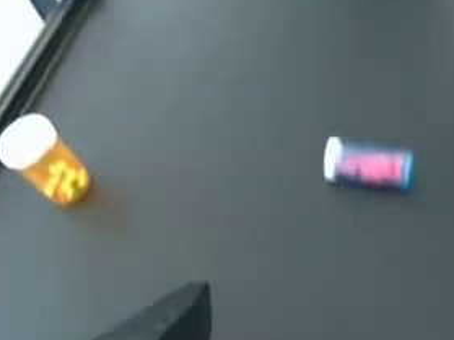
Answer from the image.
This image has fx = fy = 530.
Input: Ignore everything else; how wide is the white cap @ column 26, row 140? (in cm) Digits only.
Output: 4.7
